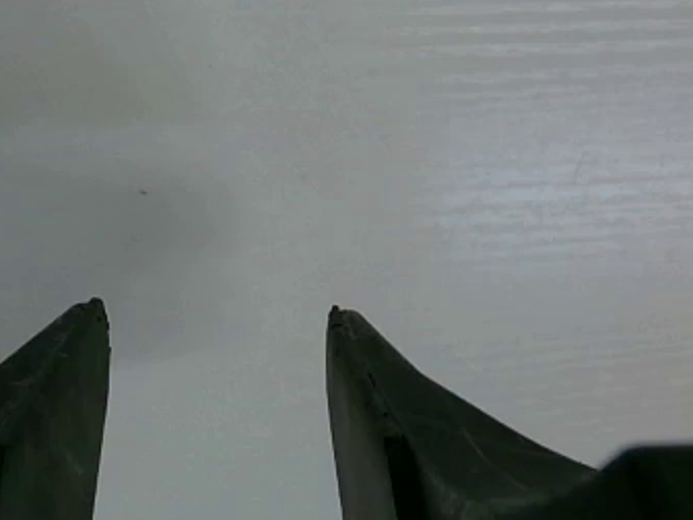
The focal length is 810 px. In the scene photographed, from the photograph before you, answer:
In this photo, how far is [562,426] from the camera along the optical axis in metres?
0.246

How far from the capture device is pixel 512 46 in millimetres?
188

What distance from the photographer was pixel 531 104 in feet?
0.641

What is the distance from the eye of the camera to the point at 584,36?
0.189 m

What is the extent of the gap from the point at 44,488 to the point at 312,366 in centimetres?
12.8

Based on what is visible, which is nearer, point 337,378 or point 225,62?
point 337,378

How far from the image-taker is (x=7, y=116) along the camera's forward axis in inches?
6.92

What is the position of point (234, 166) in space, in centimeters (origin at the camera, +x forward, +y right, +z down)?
(19.1, -2.7, -2.2)

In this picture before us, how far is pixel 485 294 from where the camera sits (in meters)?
0.220

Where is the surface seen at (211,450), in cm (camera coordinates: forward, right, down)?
(23.2, -3.9, 5.5)

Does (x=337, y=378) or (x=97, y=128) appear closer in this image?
(x=337, y=378)

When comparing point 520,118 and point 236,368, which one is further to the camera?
point 236,368

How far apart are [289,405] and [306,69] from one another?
0.314 ft

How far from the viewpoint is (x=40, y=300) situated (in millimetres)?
199

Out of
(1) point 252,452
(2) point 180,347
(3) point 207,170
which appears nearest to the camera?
(3) point 207,170

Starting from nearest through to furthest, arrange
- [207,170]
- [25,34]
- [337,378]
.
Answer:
[337,378], [25,34], [207,170]

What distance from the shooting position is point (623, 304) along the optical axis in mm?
228

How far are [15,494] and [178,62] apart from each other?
4.51 inches

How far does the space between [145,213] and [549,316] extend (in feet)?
0.367

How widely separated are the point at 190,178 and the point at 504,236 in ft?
0.266

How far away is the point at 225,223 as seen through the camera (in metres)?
0.198

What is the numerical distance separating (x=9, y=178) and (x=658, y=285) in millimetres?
171

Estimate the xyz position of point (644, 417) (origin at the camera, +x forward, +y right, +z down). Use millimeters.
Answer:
(249, 87, 46)
